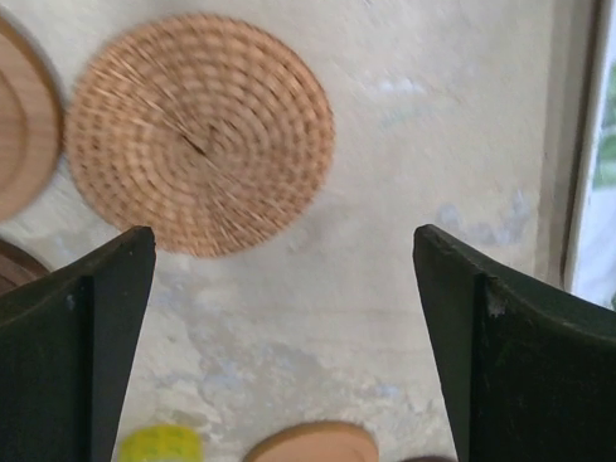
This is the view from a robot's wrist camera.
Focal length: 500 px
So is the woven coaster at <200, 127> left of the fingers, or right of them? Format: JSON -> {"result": "left"}
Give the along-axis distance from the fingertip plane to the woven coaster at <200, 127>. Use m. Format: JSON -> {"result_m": 0.048}
